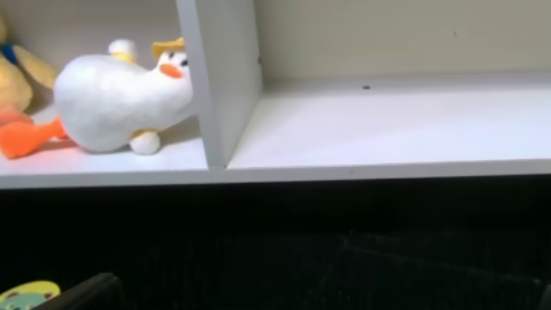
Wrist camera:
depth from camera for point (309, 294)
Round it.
33 centimetres or so.
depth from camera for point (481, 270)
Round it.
33 centimetres or so.
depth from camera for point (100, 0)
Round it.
43 centimetres or so.
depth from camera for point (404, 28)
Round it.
42 centimetres or so.
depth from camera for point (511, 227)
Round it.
36 centimetres or so.
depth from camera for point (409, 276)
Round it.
33 centimetres or so.
